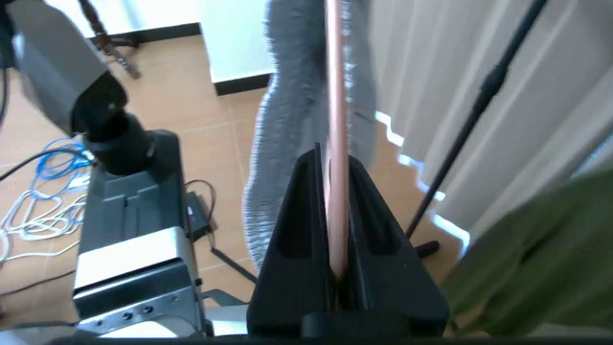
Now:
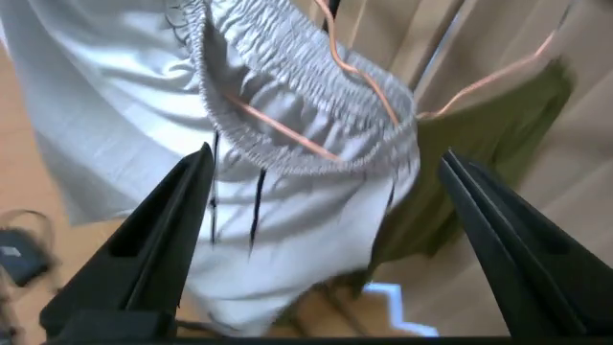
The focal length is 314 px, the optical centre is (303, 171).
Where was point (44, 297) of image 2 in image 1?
[203, 251]
